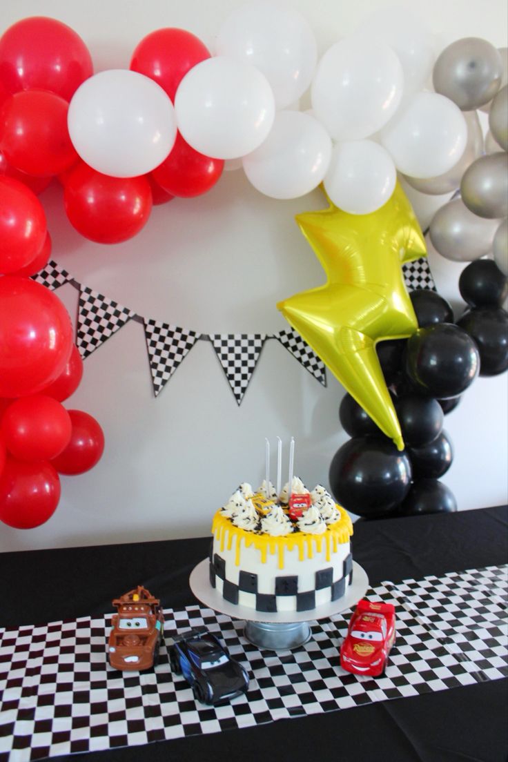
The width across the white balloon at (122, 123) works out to 0.7 feet.
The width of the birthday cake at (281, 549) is 0.8 feet.
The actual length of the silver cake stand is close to 1.0 feet.
